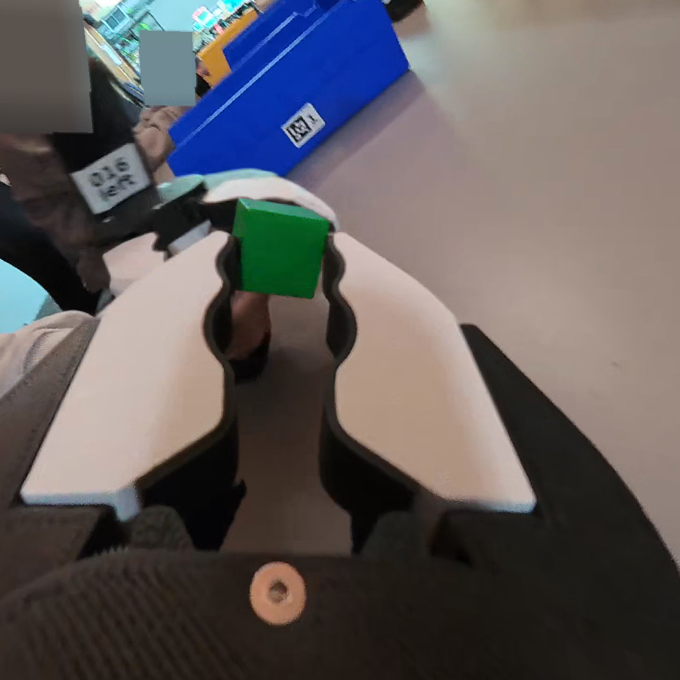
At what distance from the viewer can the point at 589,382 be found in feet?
0.628

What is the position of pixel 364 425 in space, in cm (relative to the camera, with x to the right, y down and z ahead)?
(0.3, 1.2, 7.9)

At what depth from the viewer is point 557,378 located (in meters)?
0.199

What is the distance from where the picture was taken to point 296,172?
1.638 feet

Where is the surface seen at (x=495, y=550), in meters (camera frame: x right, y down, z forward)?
(0.018, 0.025, 0.066)

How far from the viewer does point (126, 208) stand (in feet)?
0.840

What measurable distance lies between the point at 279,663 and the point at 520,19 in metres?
0.516

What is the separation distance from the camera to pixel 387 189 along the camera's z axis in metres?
0.362

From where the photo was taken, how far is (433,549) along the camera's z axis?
75 millimetres

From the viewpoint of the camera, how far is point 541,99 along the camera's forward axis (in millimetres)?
316

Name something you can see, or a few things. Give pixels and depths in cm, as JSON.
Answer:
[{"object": "grey table", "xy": [574, 189], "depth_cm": 25.2}, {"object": "blue bin", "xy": [292, 97], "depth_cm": 46.3}, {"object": "green cube", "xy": [278, 253], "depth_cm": 13.9}]

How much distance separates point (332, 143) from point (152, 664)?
50.4 centimetres

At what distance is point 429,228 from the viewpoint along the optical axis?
302 millimetres
